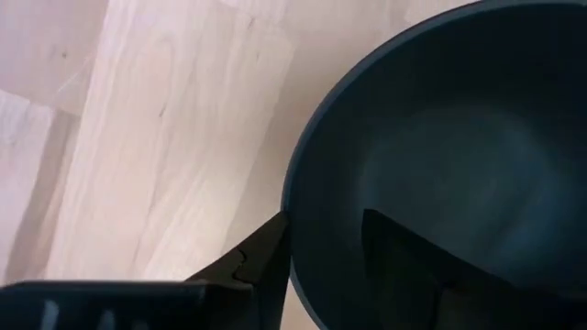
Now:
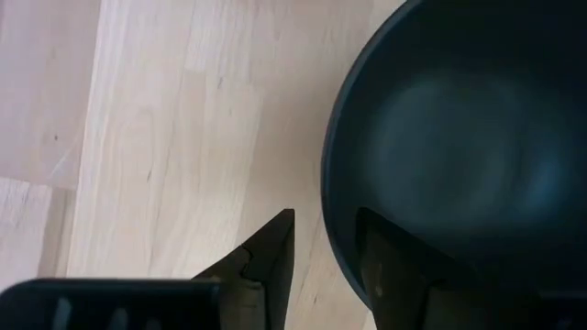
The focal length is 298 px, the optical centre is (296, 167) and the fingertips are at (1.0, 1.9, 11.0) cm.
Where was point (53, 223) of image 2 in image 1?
[53, 147]
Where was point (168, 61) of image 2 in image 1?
out of view
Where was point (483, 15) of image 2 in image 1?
out of view
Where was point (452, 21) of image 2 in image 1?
out of view
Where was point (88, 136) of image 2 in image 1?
[100, 57]
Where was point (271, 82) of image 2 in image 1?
[306, 31]
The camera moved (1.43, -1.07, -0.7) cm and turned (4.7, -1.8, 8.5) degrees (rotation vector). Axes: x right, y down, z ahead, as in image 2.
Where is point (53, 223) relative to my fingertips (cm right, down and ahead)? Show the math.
Same point in image 1: (53, 147)
Lens distortion: small
Corrected for the turn = (53, 147) rotated by (-4.7, 1.8, -8.5) degrees = (69, 206)
Parallax in y = 206 - 223 = -17 px
Pixels from centre = 206 - 167 = 39 px
Depth = (focal length * move down - pixels from centre * move ahead) / parallax = (298 * (-1.07) - 39 * (-0.7)) / (-17) = (-318.86 - (-27.3)) / (-17) = -291.56 / (-17) = 17.2 cm
Right of the camera ~ -14.2 cm
Down from the camera ~ 3.3 cm
Offset = (right, down, depth) - fingertips = (-14.2, 3.3, 17.2) - (1.0, 1.9, 11.0) = (-15.2, 1.4, 6.2) cm
Would closing now pinch that exact spot? no
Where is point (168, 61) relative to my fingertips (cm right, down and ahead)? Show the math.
Same point in image 1: out of view, so can't triangulate
Depth by eye ~ 16.1 cm
Right of the camera = (x - centre x) * depth / focal length = (168 - 296) * 16.1 / 298 = -6.9 cm
Down from the camera = (y - centre y) * depth / focal length = (61 - 167) * 16.1 / 298 = -5.7 cm
Offset = (right, down, depth) - fingertips = (-6.9, -5.7, 16.1) - (1.0, 1.9, 11.0) = (-7.9, -7.6, 5.1) cm
Would closing now pinch that exact spot? no
